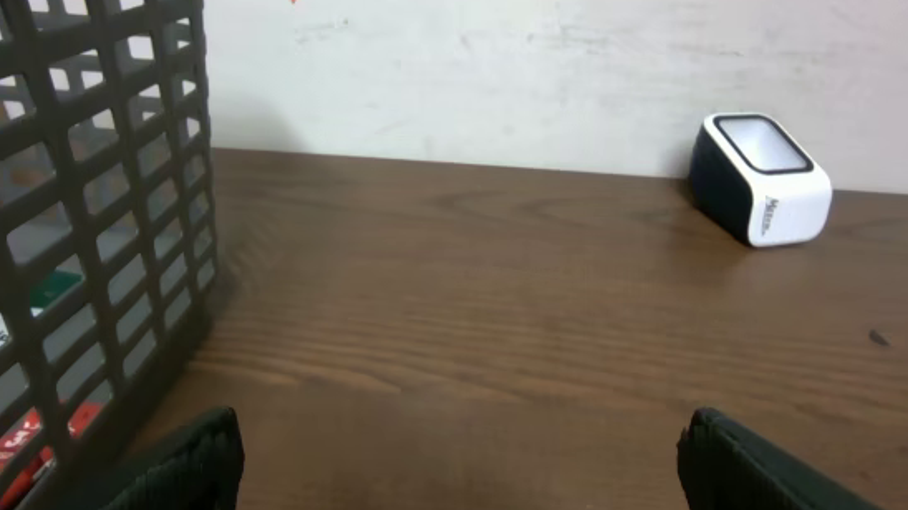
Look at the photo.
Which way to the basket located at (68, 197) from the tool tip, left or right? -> Pretty sure it's left.
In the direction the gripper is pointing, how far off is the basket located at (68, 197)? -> About 12.7 cm along the axis.
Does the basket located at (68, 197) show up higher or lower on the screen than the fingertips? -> The basket located at (68, 197) is higher in the picture.
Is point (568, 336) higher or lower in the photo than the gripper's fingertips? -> In the photo, point (568, 336) appears higher than the gripper's fingertips.
